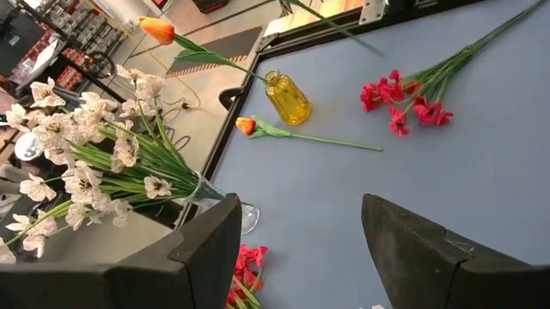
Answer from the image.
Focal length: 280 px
### Sideways move to line up with the red flower at (398, 124), please. Tell me briefly.
Should be 17.3 cm to the right.

### How far are the tips of the gripper jaws from the white flower at (33, 187)? Tell me briefly.
Approximately 30.1 cm.

### Determine if the end effector, advanced 50 cm along its pointing direction, would still be short of the red flower at (398, 124). Answer yes or no.
no

